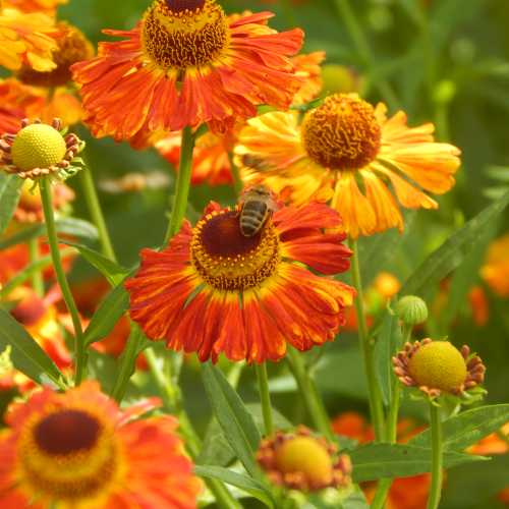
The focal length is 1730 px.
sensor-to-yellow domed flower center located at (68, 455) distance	14.5 in
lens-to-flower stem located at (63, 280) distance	16.5 in
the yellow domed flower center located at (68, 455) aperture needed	0.8 in
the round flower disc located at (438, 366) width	0.5 in
